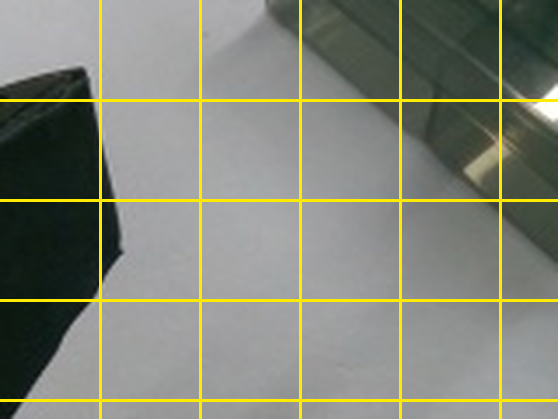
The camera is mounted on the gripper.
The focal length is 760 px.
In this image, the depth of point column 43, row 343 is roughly 9 centimeters.
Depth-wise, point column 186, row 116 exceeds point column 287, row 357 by 3 centimeters.
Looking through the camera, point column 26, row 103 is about 9 centimeters away.
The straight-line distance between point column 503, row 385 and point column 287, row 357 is 5 centimeters.
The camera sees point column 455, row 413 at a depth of 16 centimeters.
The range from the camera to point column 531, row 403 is 16 centimeters.
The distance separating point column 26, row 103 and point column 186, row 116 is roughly 11 centimeters.
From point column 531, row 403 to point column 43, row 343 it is 11 centimeters.
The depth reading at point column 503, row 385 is 16 centimeters.
